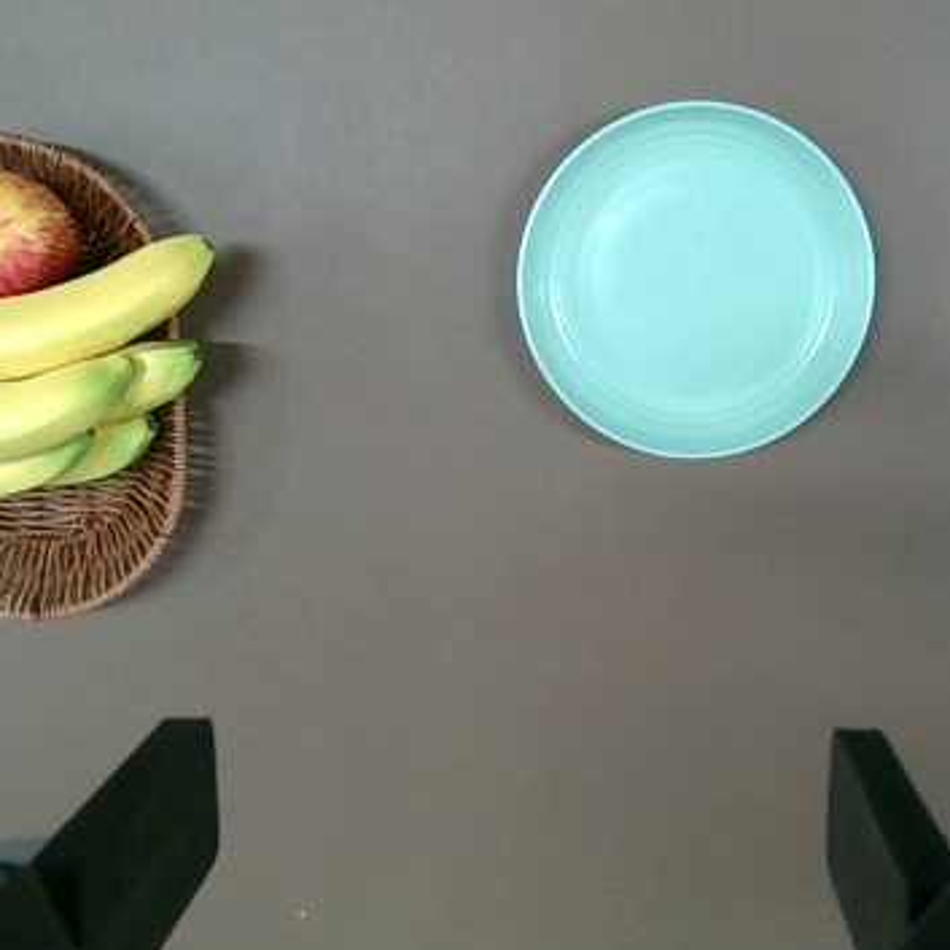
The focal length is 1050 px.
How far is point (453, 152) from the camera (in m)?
0.597
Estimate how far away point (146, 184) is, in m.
0.602
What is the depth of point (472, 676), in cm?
64.9
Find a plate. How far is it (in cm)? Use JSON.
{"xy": [695, 281], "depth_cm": 60.2}
